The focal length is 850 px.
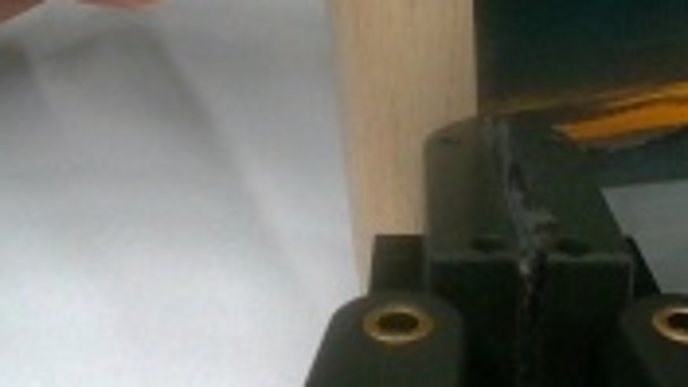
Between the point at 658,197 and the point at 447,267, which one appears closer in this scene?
the point at 447,267

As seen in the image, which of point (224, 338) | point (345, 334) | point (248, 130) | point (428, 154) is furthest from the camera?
point (248, 130)

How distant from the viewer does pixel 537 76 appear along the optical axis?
11.0cm

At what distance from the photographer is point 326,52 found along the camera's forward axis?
226 millimetres

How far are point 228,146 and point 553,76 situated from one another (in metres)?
0.109

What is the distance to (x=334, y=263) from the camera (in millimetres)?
188

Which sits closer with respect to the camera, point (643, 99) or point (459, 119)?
point (459, 119)

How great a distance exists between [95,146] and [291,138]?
1.86 inches

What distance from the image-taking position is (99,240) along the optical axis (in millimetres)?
195

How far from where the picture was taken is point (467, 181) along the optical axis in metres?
0.088

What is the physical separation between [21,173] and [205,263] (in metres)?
0.053

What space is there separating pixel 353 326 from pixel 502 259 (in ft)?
0.047

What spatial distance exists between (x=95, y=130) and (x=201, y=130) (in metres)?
0.026

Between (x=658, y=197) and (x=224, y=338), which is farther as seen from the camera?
(x=224, y=338)

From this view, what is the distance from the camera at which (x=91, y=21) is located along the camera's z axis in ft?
0.778

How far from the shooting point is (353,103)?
0.103 m

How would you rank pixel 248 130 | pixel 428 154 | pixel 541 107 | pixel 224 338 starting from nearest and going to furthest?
pixel 428 154 → pixel 541 107 → pixel 224 338 → pixel 248 130

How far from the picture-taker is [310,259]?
18.9cm

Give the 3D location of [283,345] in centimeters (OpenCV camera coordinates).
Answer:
(-1.2, 3.1, 17.7)

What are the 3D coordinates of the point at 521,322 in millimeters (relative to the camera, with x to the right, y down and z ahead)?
(16, 12, 77)

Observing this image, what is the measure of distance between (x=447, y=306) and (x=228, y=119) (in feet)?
0.483

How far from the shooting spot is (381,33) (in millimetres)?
110

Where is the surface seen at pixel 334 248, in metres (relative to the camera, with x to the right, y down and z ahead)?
(-0.002, 0.012, 0.190)
